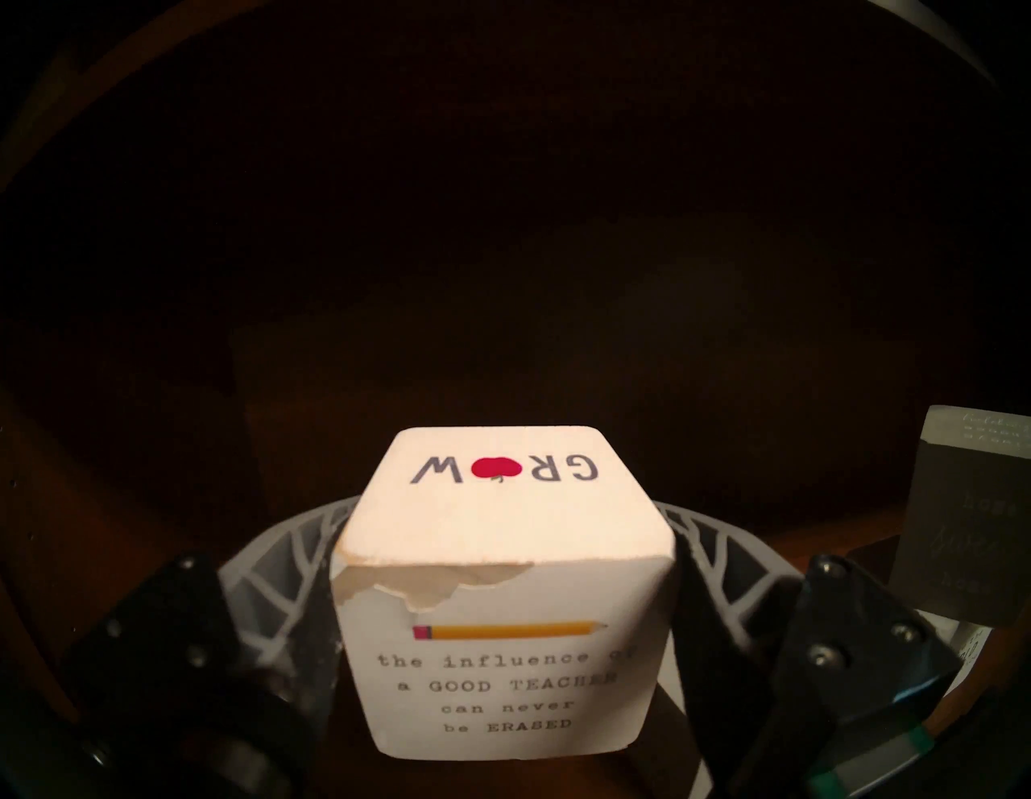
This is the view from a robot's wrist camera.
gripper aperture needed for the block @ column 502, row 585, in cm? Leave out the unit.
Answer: 7.0
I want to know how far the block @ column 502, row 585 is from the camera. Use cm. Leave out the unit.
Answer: 7.5
